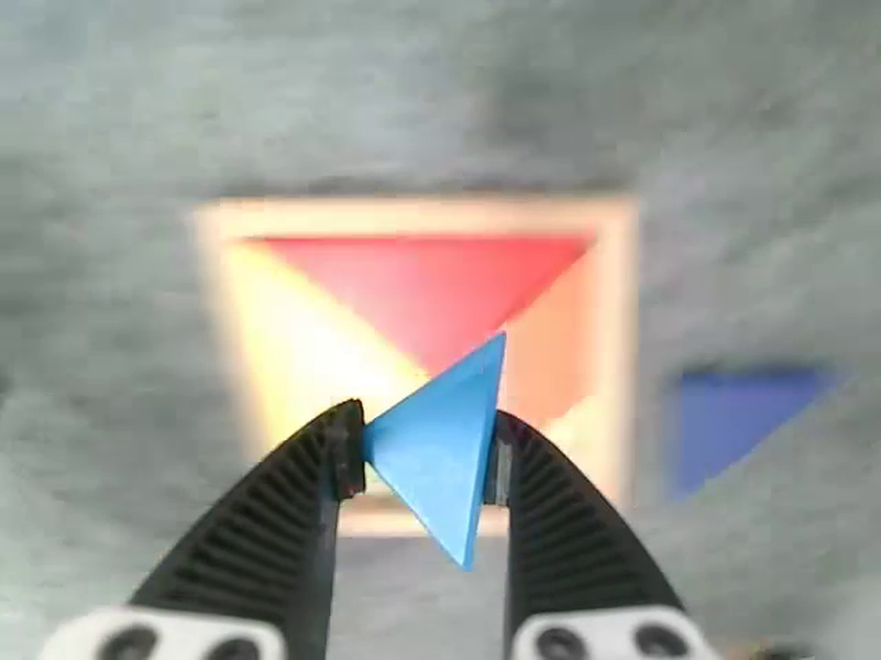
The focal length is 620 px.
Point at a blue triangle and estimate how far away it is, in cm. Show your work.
Pixel: (730, 411)
Endpoints: (703, 373), (759, 442)
Span in pixels = √((759 - 703)² + (442 - 373)²) = 89 px
Physical span ≈ 3.1 cm
Depth = focal length · physical span / span in pixels = 620 · 3.1 / 89 = 21.6 cm
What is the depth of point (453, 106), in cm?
16.9
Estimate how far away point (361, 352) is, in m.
0.195
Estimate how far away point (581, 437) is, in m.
0.210
